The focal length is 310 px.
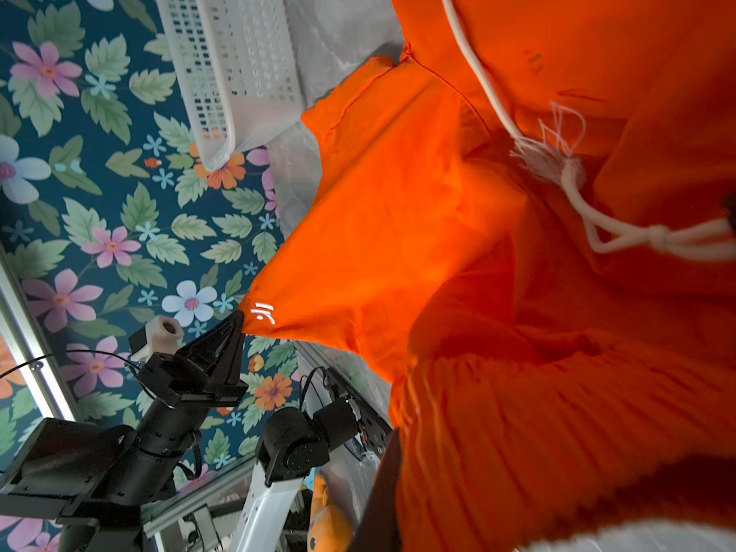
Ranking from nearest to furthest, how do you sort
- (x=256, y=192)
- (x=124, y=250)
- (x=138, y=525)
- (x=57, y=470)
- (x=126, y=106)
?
(x=57, y=470)
(x=138, y=525)
(x=126, y=106)
(x=124, y=250)
(x=256, y=192)

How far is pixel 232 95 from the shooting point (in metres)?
0.351

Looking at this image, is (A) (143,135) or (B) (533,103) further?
(A) (143,135)

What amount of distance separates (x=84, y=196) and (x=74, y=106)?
0.413 feet

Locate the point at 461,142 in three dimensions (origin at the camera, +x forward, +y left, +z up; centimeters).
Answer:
(19.5, -6.3, 8.3)

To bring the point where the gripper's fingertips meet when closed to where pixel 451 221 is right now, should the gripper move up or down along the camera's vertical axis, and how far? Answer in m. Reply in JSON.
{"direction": "up", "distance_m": 0.085}

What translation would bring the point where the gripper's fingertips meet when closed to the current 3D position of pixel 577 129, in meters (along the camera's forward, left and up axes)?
(0.044, -0.091, 0.117)

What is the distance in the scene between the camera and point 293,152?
1.653 feet

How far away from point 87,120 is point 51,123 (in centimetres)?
4.0

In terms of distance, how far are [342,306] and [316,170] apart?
8.14 inches

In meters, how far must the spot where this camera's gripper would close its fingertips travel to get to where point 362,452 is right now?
0.534

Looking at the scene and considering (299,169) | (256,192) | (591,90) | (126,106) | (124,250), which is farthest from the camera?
(256,192)

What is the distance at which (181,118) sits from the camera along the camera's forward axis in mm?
606

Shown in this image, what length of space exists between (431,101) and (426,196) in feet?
0.203

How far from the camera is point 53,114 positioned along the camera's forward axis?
20.98 inches

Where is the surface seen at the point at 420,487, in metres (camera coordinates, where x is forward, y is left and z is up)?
(0.064, -0.011, -0.041)

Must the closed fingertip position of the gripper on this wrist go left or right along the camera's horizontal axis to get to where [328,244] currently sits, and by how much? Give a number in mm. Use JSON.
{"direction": "left", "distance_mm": 48}

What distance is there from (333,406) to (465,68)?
48.1 centimetres

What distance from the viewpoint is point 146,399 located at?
0.690 meters

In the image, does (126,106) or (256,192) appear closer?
(126,106)

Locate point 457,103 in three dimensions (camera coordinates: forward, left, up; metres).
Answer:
(0.198, -0.061, 0.110)

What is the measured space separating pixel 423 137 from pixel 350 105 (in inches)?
4.43

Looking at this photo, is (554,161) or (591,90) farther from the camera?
(554,161)

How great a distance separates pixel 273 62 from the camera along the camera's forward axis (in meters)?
0.385

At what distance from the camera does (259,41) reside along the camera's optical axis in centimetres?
37.4

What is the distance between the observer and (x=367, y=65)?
27.1 cm

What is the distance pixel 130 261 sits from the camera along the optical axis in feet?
2.059
